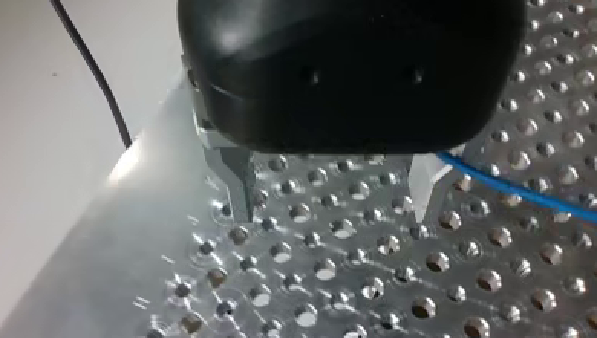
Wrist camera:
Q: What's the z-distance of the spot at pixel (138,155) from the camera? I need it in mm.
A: I'd estimate 228 mm.
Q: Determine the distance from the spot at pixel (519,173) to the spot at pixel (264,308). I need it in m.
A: roughly 0.124 m
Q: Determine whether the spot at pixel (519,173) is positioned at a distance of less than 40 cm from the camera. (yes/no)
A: Yes
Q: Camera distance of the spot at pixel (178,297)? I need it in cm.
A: Its depth is about 18.7 cm.
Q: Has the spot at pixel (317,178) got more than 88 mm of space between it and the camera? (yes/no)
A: Yes
